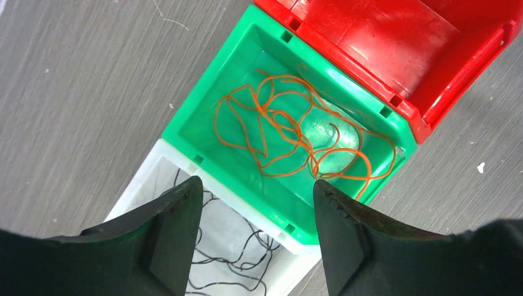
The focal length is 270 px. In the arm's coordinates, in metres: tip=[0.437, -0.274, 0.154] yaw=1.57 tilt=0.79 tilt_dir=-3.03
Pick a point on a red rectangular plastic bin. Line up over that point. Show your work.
Red rectangular plastic bin: pixel (414, 47)
Going straight down, the gripper lands at: (272, 155)
Error right in the image ~ 0.135 m
Error up in the image ~ 0.105 m
Image right, in the arm's axes = (cos(yaw), sin(yaw)) = (cos(1.57), sin(1.57)) = (0.001, 1.000)
Image up, in the arm's axes = (-sin(yaw), cos(yaw)) = (-1.000, 0.001)
Move = error right * image right + error up * image up = 0.135 * (0.001, 1.000) + 0.105 * (-1.000, 0.001) = (-0.105, 0.135) m
Target = tip + move = (0.437, -0.274) + (-0.105, 0.135) = (0.332, -0.139) m
Length of the move = sqrt((-0.105)**2 + 0.135**2) = 0.171 m
Already lined up (within 0.02 m)? 0.171 >= 0.02, so no
